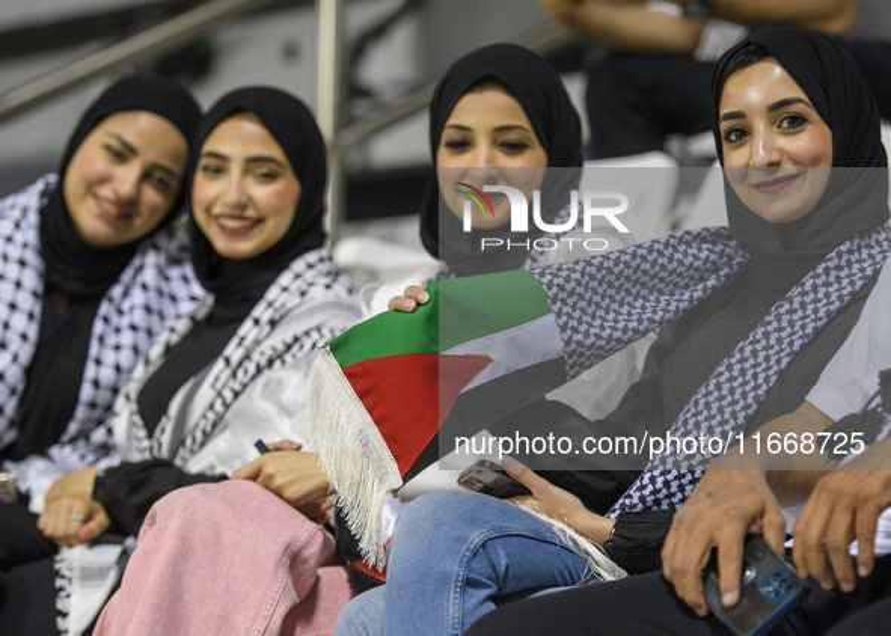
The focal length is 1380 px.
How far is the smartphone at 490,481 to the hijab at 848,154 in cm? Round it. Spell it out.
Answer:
fifty-two centimetres
